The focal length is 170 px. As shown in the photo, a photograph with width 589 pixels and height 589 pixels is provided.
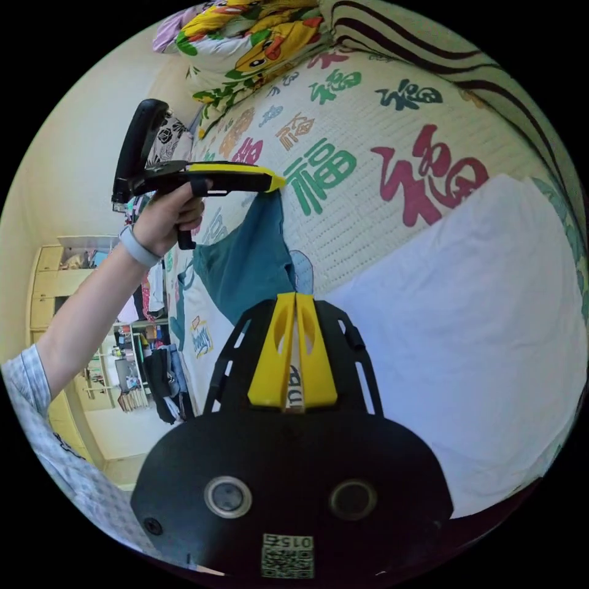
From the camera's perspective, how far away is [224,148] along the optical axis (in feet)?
1.08

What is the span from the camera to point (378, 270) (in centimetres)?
12.0

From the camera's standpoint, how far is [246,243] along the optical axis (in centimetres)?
21.6

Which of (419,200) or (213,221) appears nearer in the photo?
(419,200)

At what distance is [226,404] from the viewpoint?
55 millimetres

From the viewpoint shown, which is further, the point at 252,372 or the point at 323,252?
the point at 323,252

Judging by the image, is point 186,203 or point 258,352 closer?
point 258,352

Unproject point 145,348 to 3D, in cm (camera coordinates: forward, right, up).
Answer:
(179.1, -204.2, -69.8)

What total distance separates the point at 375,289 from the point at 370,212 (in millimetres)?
67

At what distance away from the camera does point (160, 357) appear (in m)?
0.62

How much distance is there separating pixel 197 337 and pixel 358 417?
0.47 meters

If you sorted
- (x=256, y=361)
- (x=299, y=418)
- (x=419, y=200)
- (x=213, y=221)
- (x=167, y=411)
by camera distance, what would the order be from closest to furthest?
(x=299, y=418), (x=256, y=361), (x=419, y=200), (x=213, y=221), (x=167, y=411)

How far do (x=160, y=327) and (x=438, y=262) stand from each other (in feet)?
8.35

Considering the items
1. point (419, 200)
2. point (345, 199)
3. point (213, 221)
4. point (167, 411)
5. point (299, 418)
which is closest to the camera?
point (299, 418)

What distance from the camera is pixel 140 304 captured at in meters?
1.31

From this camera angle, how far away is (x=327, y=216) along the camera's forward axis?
0.512 feet

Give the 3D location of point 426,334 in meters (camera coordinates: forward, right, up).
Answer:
(0.096, 0.091, -0.025)

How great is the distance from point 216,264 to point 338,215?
22.2 cm

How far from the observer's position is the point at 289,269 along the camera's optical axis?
0.19 m

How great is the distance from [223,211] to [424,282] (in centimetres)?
33.8

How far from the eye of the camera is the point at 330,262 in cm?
15.6

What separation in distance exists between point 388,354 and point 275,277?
13.8cm

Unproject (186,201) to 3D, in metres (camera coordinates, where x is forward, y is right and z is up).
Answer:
(0.154, -0.121, 0.108)
